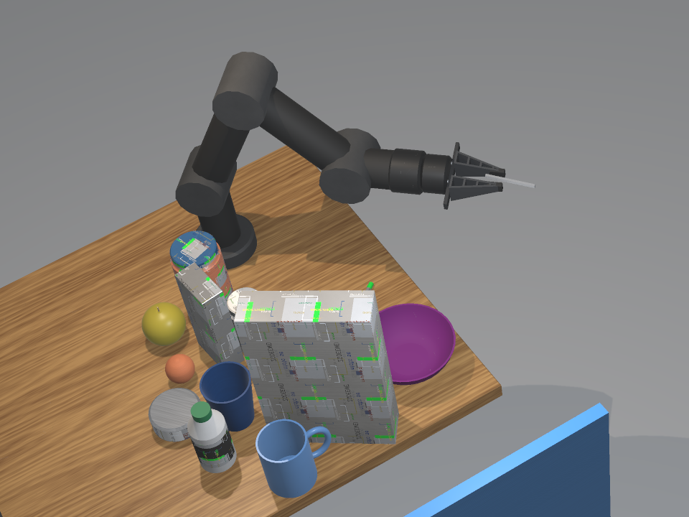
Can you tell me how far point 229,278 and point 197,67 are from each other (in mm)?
1950

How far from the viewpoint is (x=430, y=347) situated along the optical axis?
2372 mm

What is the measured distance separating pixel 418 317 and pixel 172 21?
2313 mm

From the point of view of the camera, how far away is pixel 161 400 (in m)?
2.34

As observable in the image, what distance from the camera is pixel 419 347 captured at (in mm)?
2377

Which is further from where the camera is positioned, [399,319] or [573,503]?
[399,319]

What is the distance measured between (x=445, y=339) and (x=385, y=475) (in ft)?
3.27

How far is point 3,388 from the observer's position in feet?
8.04

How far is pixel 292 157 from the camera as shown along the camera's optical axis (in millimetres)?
2713

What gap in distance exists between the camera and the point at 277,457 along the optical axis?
2.27 metres

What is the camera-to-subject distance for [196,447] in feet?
7.34

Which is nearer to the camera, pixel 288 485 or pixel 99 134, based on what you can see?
pixel 288 485

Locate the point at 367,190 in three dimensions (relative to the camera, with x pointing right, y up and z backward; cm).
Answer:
(3.6, 10.7, -233.5)

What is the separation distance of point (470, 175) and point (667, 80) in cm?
181.1

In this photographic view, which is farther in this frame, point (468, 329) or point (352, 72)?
point (352, 72)

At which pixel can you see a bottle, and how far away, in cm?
(211,438), 221.1 cm

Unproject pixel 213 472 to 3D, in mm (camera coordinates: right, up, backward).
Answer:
(-201, -328, -2276)

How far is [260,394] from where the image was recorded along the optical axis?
2206 millimetres
